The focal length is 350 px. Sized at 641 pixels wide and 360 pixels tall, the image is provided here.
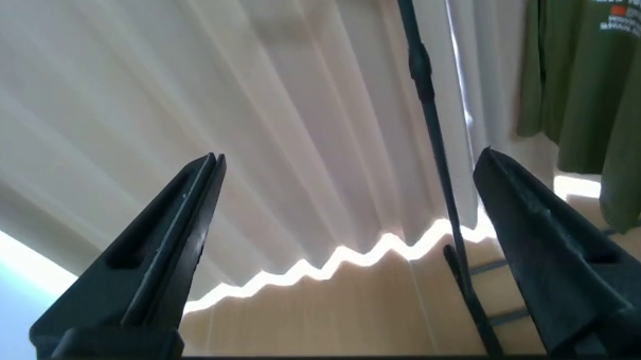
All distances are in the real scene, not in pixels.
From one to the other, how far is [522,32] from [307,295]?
1084mm

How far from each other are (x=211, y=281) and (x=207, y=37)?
3.145ft

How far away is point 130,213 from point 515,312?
3.948 feet

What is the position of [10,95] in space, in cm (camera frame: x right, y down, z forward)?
(-70.0, -19.0, 77.6)

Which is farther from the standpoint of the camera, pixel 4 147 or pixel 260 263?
pixel 260 263

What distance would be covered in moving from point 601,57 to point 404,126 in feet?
1.460

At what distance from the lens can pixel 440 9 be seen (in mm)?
712

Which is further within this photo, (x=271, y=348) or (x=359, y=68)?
(x=271, y=348)

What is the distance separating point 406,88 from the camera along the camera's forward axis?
0.874 m

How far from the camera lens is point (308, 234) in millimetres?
1209

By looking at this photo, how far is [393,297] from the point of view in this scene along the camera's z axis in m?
1.192

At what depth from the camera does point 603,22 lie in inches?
22.01

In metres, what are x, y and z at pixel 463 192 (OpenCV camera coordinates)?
(0.450, 0.038, 1.083)

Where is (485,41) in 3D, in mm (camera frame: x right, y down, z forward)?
(373, -313, 772)

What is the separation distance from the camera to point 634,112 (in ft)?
1.842

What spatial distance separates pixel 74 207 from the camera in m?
1.013

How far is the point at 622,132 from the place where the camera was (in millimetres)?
598

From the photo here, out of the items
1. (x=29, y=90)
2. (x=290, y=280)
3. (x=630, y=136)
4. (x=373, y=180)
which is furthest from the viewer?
(x=290, y=280)

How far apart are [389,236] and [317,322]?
0.405 meters

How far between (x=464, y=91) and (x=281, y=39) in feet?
1.515

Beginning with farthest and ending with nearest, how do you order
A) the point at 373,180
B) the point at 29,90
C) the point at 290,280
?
the point at 290,280, the point at 373,180, the point at 29,90

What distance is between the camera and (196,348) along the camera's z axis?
4.450 feet
